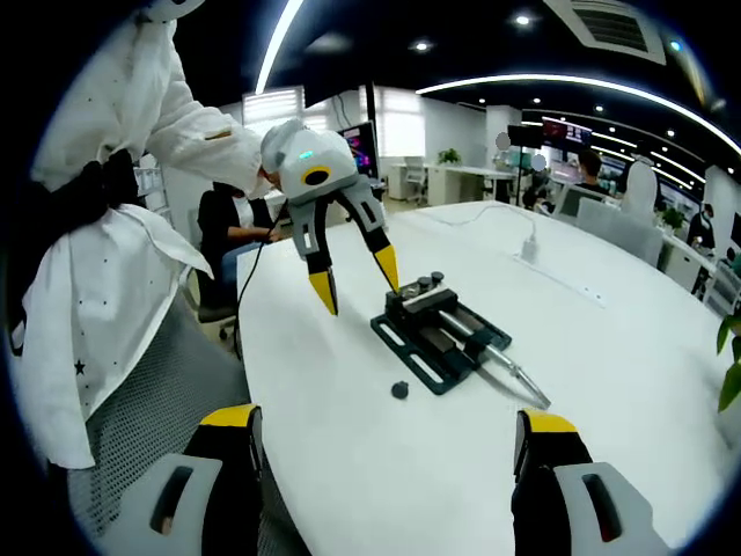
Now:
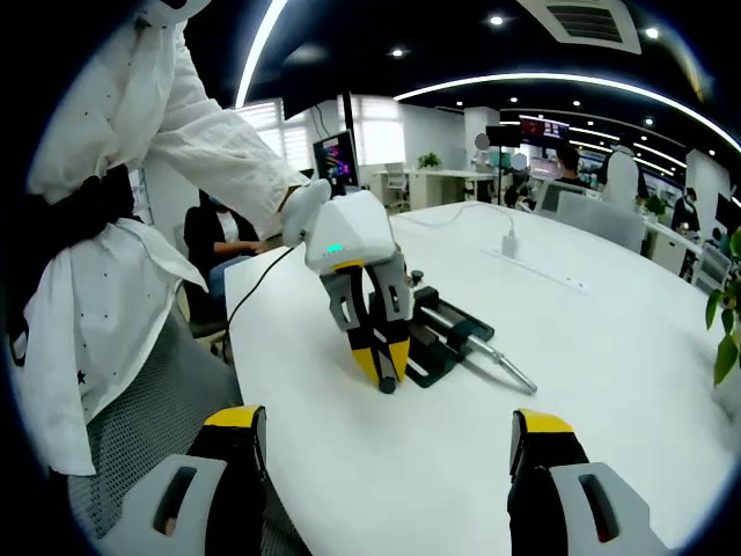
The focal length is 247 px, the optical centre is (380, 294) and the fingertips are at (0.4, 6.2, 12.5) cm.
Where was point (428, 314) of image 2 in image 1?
[447, 319]
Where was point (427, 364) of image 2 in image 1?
[443, 371]
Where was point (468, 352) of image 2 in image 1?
[484, 361]
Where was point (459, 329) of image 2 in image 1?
[477, 338]
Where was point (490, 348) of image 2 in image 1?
[507, 359]
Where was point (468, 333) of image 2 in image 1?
[486, 342]
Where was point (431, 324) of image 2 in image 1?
[448, 329]
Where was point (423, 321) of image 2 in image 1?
[440, 325]
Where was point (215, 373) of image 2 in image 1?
[221, 364]
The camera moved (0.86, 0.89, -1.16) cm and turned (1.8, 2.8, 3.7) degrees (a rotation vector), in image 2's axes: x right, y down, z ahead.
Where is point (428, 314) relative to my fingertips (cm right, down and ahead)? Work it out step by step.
Same point in image 1: (447, 319)
Lens distortion: small
With the camera's turn undone = (447, 319) rotated by (-1.8, -2.8, -3.7) degrees = (436, 323)
Shift in y = 323 - 314 = 9 px, too small to triangulate
Depth: about 30.8 cm
Right of the camera = (x - centre x) * depth / focal length = (428 - 380) * 30.8 / 247 = 6.0 cm
Down from the camera = (y - centre y) * depth / focal length = (314 - 294) * 30.8 / 247 = 2.5 cm
From the fingertips = (right, down, depth) - fingertips = (6.0, 2.5, 30.8) - (0.4, 6.2, 12.5) = (5.6, -3.7, 18.3) cm
Would the fingertips close on that exact spot? no
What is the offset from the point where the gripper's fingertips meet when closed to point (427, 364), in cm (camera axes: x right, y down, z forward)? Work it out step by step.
Same point in image 1: (443, 371)
Lens distortion: too large to triangulate
Depth: about 27.4 cm
Right of the camera: about 5.5 cm
Down from the camera: about 8.1 cm
From the fingertips = (right, down, depth) - fingertips = (5.5, 8.1, 27.4) - (0.4, 6.2, 12.5) = (5.1, 1.9, 14.9) cm
Would the fingertips close on that exact spot? no
